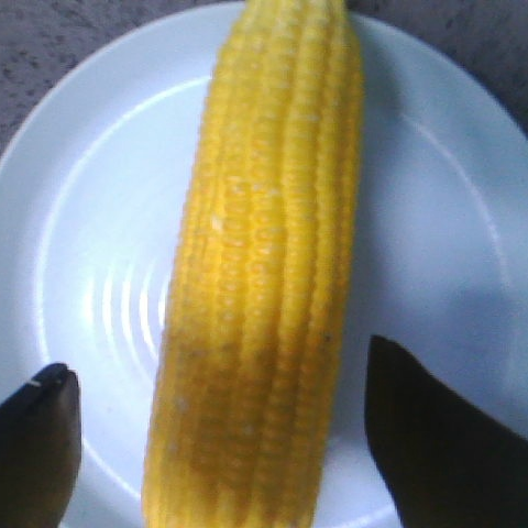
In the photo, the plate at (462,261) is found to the right of the gripper.
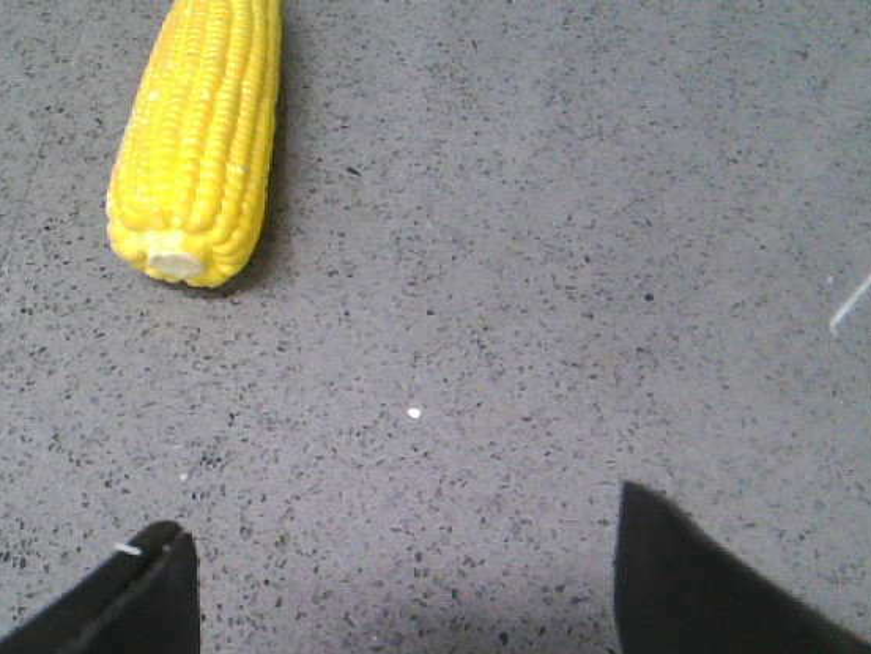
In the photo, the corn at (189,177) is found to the left of the gripper.
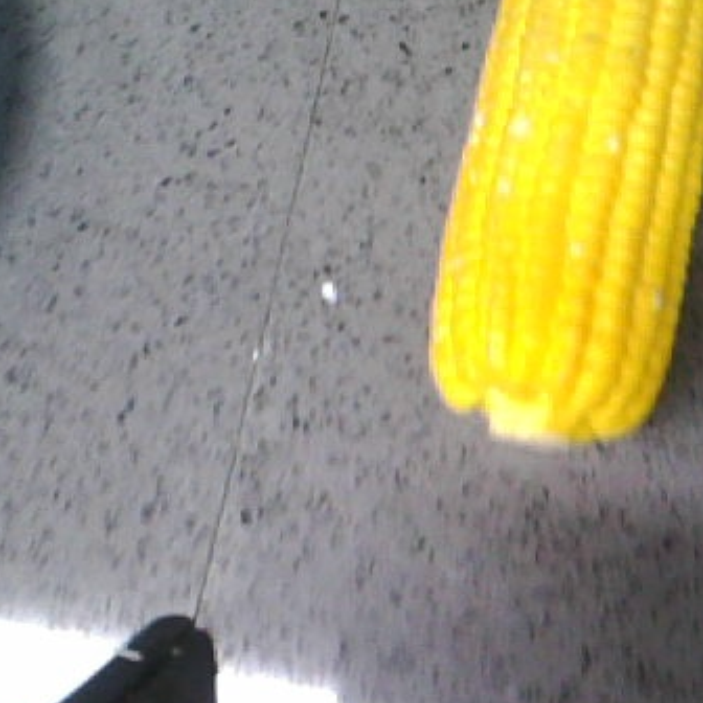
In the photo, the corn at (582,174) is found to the right of the gripper.
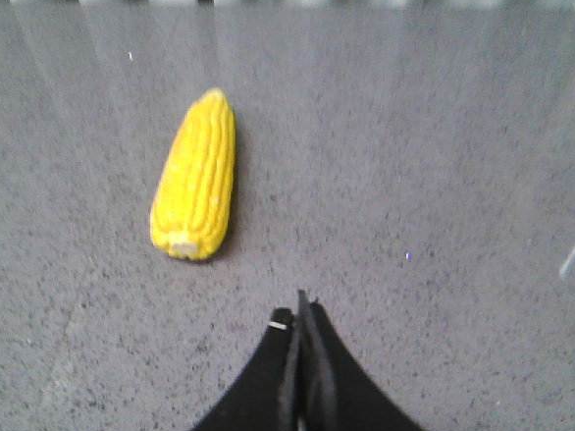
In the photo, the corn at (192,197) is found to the left of the gripper.
